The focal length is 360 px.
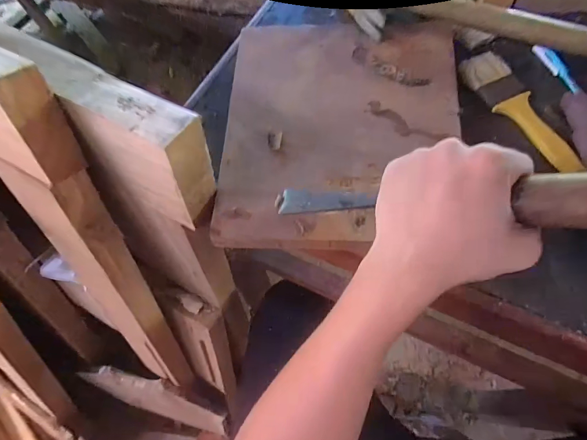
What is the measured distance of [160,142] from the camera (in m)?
0.245

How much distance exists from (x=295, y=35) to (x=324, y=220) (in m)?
0.224

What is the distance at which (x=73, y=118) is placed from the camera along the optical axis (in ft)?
0.939

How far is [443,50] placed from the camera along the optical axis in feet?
1.230

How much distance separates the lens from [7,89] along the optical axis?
242mm

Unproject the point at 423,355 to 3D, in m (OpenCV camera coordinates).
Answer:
(0.333, 0.346, 0.916)

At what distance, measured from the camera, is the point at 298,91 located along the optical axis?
36.3 cm

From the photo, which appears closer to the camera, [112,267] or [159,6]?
[112,267]

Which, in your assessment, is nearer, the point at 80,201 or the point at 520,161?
the point at 520,161

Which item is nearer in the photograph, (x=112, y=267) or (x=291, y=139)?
(x=291, y=139)

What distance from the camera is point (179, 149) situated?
25.7 centimetres

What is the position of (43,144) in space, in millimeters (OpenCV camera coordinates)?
(-185, -56, 278)

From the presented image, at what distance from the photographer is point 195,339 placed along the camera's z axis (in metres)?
0.580

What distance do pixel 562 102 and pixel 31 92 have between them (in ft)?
1.514

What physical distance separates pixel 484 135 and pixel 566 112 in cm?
7.9

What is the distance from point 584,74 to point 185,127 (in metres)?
0.407

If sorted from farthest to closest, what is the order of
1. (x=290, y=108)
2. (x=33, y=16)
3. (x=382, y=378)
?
1. (x=33, y=16)
2. (x=382, y=378)
3. (x=290, y=108)

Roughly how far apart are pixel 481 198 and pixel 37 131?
0.303 meters

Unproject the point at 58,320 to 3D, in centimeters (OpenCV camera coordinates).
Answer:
(-41.3, 17.7, 65.7)

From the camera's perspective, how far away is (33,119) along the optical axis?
264 millimetres

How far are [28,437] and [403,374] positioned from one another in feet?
2.914

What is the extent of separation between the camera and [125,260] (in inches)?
16.15

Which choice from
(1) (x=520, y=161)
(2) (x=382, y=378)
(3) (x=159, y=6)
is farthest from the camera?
(3) (x=159, y=6)
